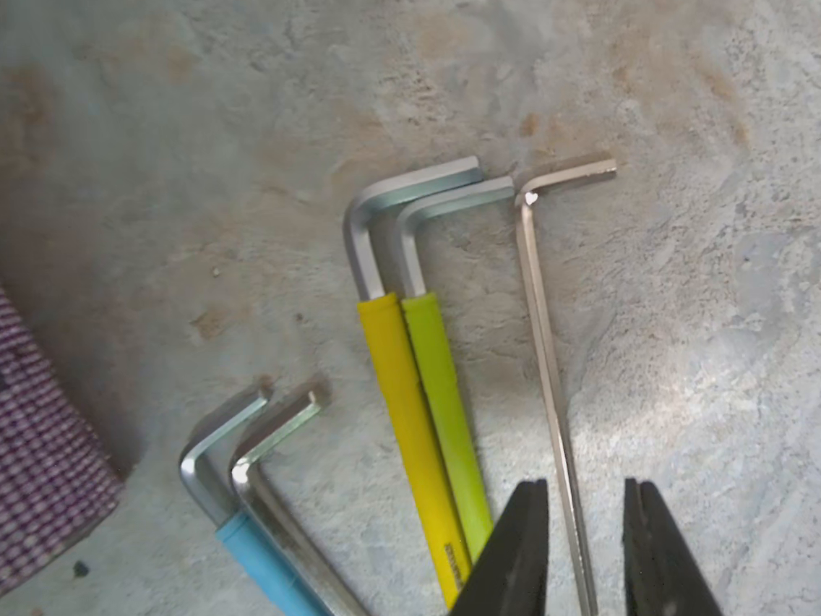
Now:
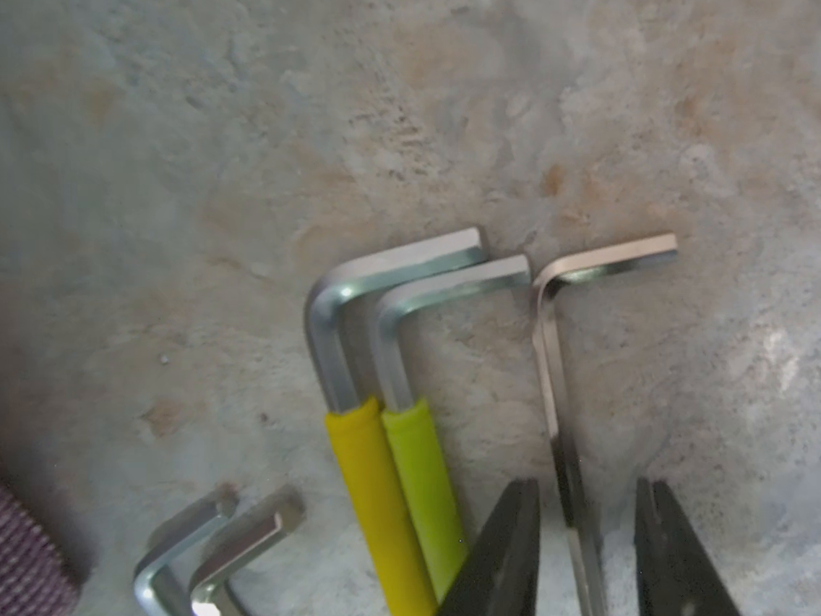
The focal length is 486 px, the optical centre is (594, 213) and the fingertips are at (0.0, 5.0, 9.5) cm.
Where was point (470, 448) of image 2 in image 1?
[466, 333]
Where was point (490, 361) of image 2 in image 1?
[483, 262]
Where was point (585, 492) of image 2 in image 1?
[555, 362]
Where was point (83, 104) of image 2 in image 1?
[164, 67]
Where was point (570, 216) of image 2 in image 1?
[541, 150]
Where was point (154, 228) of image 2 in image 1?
[216, 164]
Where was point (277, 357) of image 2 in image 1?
[313, 266]
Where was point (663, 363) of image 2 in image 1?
[610, 258]
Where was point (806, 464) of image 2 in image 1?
[713, 329]
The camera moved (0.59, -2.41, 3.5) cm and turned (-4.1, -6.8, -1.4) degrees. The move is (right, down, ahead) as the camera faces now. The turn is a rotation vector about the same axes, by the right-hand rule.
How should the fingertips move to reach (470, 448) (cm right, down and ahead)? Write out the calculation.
Same point in image 1: (466, 333)
Lens distortion: small
With the camera's turn undone = (466, 333) rotated by (4.1, 6.8, 1.4) degrees = (525, 292)
Parallax in y = 292 - 448 = -156 px
Pixels from centre = 292 - 213 = 79 px
Depth = (focal length * move down - pixels from centre * move ahead) / parallax = (486 * (-2.41) - 79 * 3.5) / (-156) = (-1171.26 - 276.5) / (-156) = -1447.76 / (-156) = 9.3 cm
Right of the camera ~ -2.4 cm
Down from the camera ~ 4.2 cm
Offset = (right, down, depth) - fingertips = (-2.4, 4.2, 9.3) - (0.0, 5.0, 9.5) = (-2.4, -0.8, -0.2) cm
Would closing now pinch that exact spot? maybe
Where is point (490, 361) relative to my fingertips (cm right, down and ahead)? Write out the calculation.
Same point in image 1: (483, 262)
Lens distortion: small
With the camera's turn undone = (483, 262) rotated by (4.1, 6.8, 1.4) degrees = (542, 224)
Parallax in y = 224 - 361 = -137 px
Pixels from centre = 224 - 213 = 11 px
Depth = (focal length * move down - pixels from centre * move ahead) / parallax = (486 * (-2.41) - 11 * 3.5) / (-137) = (-1171.26 - 38.5) / (-137) = -1209.76 / (-137) = 8.8 cm
Right of the camera ~ -1.9 cm
Down from the camera ~ 2.5 cm
Offset = (right, down, depth) - fingertips = (-1.9, 2.5, 8.8) - (0.0, 5.0, 9.5) = (-1.9, -2.5, -0.7) cm
Would closing now pinch that exact spot? no
